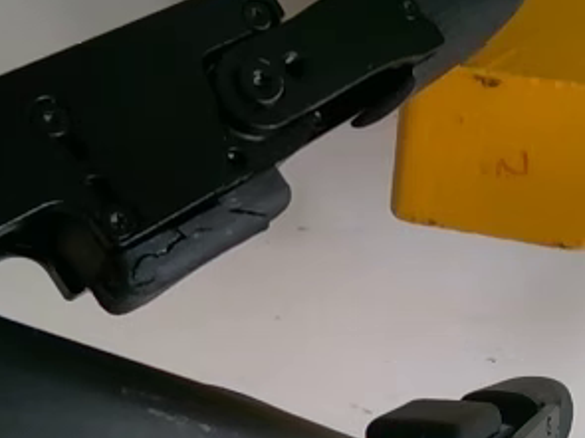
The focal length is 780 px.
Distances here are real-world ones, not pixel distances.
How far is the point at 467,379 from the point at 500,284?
0.080 metres

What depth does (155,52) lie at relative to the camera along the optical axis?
0.090 metres

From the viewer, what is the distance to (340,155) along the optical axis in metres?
0.239

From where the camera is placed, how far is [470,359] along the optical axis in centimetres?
32.4

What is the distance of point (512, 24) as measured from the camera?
149 mm

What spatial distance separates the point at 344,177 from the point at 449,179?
0.268ft

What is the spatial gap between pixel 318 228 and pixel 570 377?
0.133 metres

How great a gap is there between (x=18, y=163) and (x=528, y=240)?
0.125 meters

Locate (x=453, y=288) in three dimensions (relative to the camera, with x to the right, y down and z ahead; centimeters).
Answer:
(5.9, 2.6, 28.3)

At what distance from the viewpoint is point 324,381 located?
36.9 centimetres

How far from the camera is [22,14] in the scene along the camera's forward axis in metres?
0.222

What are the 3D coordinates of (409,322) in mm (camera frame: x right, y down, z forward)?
(47, 42, 310)

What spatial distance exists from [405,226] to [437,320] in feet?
0.199

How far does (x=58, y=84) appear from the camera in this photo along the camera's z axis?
0.084 metres

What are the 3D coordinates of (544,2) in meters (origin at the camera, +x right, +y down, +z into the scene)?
(0.049, -0.042, 0.152)

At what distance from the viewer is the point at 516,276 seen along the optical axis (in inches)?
10.57

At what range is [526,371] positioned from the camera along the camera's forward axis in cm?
32.2
